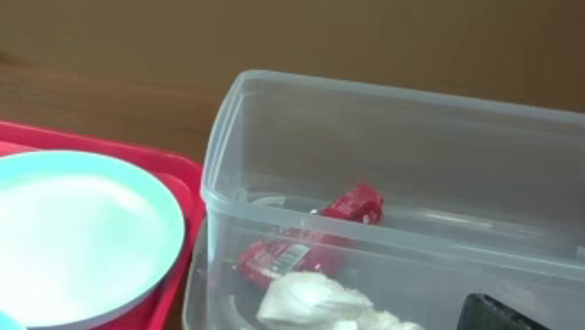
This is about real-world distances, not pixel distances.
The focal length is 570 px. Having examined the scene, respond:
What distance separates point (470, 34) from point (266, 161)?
0.266m

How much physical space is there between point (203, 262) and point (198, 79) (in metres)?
0.306

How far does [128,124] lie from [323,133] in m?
0.209

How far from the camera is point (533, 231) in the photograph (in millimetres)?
475

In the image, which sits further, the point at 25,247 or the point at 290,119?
the point at 290,119

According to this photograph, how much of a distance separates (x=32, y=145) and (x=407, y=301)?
0.340m

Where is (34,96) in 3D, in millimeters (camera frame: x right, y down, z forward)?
(-273, -71, 561)

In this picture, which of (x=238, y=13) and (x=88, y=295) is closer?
(x=88, y=295)

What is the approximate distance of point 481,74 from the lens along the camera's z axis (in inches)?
23.85

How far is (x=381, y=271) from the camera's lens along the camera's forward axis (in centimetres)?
28.4

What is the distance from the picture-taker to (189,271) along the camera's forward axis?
1.183 feet

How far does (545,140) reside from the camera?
43.7 cm

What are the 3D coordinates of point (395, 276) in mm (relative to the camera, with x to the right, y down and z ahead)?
(46, 52, 285)

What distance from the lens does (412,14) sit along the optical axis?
0.579 metres

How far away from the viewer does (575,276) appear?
0.908ft

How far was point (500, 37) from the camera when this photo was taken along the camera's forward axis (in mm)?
586

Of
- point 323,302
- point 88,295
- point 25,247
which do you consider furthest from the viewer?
point 25,247

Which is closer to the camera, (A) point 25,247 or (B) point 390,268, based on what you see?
(B) point 390,268

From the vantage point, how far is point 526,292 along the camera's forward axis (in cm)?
28.5

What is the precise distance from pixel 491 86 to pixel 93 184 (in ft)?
1.340

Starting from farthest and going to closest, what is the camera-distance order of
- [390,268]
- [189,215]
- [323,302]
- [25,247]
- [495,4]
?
[495,4] > [189,215] > [25,247] > [323,302] > [390,268]

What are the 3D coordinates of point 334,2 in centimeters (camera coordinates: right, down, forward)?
(4.1, -16.4, 57.7)

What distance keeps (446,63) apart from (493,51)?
0.144 feet
